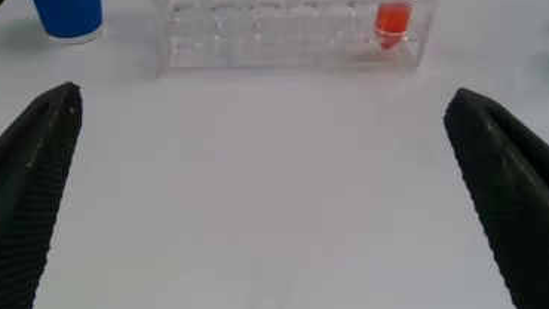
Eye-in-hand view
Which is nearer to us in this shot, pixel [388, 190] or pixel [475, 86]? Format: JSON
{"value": "pixel [388, 190]"}
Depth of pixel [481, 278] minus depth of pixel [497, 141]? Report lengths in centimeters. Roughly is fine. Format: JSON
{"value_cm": 19}
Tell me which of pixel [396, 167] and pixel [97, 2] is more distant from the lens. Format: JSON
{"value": "pixel [97, 2]"}
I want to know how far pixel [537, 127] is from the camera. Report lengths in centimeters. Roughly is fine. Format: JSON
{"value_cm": 40}
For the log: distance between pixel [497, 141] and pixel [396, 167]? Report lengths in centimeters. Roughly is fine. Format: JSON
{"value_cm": 26}
